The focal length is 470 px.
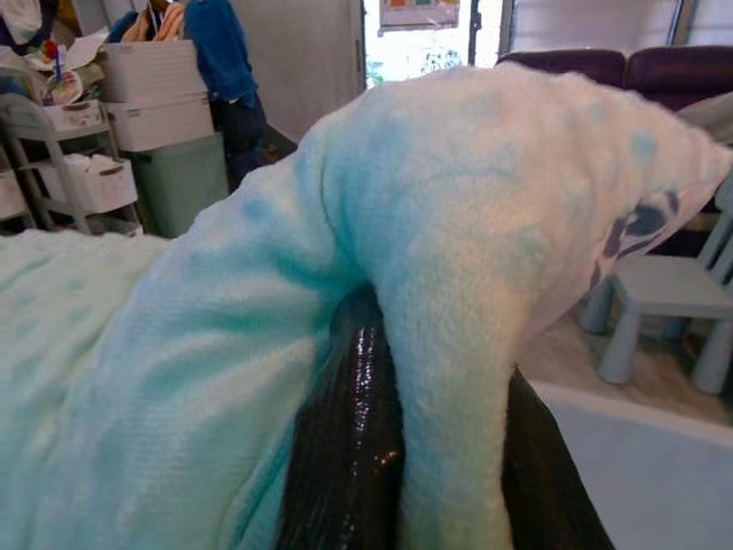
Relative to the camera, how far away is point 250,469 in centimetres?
8.4

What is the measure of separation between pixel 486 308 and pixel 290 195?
61 millimetres

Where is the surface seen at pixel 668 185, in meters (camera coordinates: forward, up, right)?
(0.126, 0.024, 0.082)

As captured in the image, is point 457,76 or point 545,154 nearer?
point 545,154

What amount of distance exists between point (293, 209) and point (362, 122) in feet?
0.080

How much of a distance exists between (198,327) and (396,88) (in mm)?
67

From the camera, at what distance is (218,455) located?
0.269 ft

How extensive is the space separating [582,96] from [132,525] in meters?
0.133

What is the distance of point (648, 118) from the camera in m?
0.128

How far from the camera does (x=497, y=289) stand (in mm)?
63

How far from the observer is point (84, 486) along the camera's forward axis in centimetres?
8.9

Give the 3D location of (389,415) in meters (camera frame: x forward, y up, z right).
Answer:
(0.062, -0.019, 0.003)

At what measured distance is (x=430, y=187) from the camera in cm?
7.4

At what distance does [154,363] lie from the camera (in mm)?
92

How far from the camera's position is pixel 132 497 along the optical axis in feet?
0.261

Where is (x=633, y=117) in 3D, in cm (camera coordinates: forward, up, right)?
(12.4, 4.1, 7.2)

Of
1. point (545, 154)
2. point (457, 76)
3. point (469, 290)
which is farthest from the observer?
point (457, 76)

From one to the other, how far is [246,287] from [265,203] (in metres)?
0.021

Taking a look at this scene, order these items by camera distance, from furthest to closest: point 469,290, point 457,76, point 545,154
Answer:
point 457,76, point 545,154, point 469,290

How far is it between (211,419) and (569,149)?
87mm

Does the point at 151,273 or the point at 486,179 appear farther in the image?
the point at 151,273

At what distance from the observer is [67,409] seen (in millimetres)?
108
